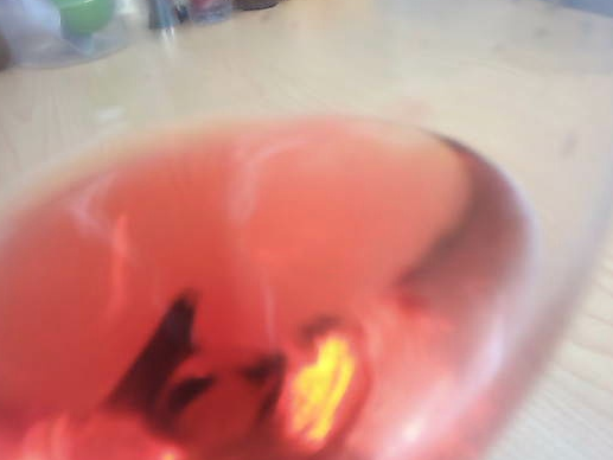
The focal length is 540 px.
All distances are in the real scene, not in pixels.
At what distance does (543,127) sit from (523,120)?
17 millimetres

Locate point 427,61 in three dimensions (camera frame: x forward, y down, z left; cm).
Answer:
(52.6, -16.7, -11.9)

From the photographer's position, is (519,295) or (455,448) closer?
(455,448)

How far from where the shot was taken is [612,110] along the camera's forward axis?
39.1 centimetres

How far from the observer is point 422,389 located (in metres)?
0.197

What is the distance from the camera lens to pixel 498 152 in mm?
352

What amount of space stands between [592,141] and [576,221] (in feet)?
0.333

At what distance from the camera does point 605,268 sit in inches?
9.83

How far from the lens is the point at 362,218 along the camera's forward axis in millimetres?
289

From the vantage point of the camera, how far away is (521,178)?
320 mm

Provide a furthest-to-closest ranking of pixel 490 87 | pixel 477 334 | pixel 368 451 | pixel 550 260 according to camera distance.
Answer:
pixel 490 87
pixel 550 260
pixel 477 334
pixel 368 451

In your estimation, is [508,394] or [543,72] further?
[543,72]

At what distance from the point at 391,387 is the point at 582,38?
49.7 centimetres

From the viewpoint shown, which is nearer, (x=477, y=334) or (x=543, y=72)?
(x=477, y=334)

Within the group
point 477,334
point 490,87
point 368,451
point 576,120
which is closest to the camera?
point 368,451

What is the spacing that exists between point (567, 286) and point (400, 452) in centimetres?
11.6

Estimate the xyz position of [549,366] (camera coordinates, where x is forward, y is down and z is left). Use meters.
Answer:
(0.206, 0.052, -0.092)

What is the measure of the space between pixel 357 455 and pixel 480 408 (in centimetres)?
5.0

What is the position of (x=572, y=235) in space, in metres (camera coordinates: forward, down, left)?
(0.272, 0.003, -0.134)

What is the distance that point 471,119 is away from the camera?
0.402 meters

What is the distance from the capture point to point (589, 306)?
230 mm

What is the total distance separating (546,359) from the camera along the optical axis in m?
0.209

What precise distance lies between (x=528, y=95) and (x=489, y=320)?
0.891 feet
